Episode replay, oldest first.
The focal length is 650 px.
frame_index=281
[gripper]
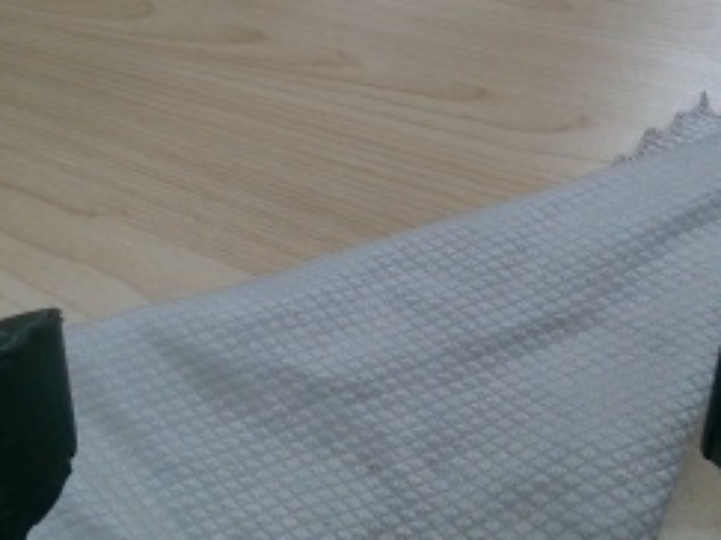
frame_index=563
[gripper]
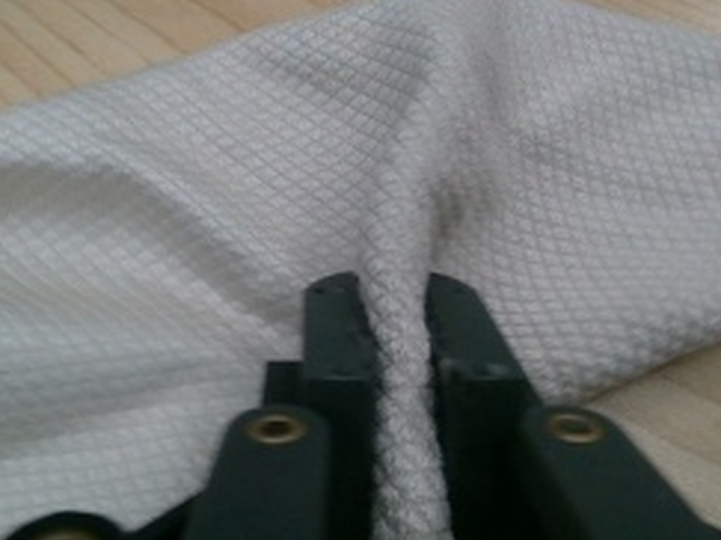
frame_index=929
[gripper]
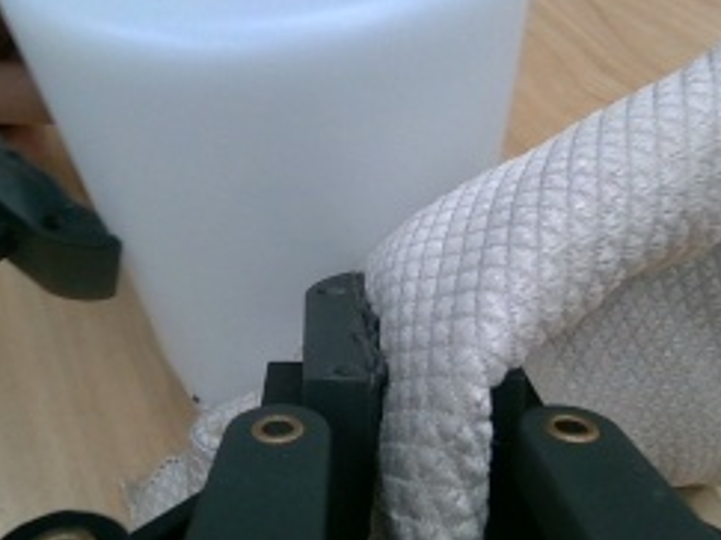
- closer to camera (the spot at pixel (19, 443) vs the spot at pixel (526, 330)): spot at pixel (526, 330)
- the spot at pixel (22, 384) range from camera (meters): 0.18
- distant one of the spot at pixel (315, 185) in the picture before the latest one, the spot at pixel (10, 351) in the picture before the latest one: spot at pixel (315, 185) in the picture before the latest one
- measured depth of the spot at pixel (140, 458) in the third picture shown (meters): 0.17
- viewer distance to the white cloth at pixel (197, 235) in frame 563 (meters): 0.10
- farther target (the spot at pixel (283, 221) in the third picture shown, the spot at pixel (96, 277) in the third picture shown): spot at pixel (96, 277) in the third picture shown
